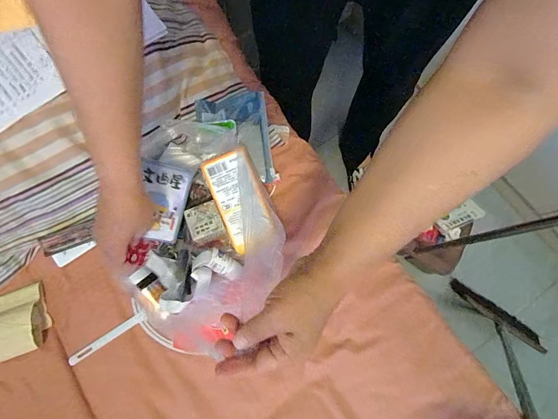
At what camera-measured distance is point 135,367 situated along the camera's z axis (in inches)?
18.54

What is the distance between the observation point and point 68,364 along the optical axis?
476 millimetres

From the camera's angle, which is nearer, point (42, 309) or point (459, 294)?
point (42, 309)

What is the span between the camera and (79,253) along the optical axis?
49.5cm

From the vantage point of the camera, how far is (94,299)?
1.616 ft

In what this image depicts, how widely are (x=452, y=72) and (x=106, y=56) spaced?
0.929 feet

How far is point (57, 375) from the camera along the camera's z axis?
477 mm

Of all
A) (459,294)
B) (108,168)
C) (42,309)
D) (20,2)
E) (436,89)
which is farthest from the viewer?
(459,294)

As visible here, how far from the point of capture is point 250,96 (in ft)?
1.750

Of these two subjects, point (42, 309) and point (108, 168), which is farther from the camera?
point (42, 309)

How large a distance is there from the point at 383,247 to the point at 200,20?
20.69 inches

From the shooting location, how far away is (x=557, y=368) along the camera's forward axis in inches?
38.54

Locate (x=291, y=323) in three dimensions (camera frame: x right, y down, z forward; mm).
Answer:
(10, 98, 269)

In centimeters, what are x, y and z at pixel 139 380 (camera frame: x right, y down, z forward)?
(-21.5, 26.2, 46.8)

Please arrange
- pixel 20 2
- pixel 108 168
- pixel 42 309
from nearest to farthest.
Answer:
1. pixel 108 168
2. pixel 20 2
3. pixel 42 309

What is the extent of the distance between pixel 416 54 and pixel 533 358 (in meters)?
1.020

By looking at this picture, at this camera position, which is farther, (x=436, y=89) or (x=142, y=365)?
(x=142, y=365)

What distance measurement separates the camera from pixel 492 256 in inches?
40.43

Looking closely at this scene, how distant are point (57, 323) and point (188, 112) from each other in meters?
0.405

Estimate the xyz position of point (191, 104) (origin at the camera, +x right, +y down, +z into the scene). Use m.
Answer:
(-0.148, -0.174, 0.515)

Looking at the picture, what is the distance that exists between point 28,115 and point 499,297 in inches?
48.82

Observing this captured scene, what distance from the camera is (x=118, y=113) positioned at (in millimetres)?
299

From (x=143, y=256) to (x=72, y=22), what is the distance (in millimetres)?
330
